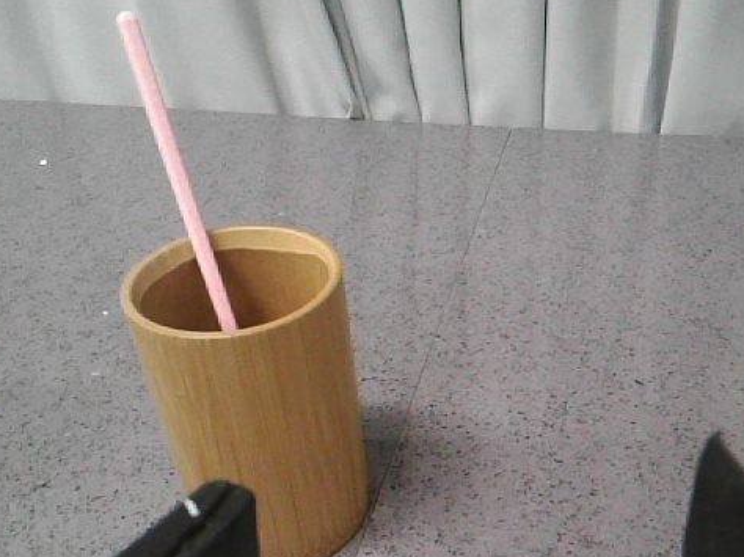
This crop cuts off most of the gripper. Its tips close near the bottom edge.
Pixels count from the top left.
[INFO] the cup at pixel (259,399) camera range: 284 mm.
[INFO] lateral correction for the cup at pixel (259,399): Left.
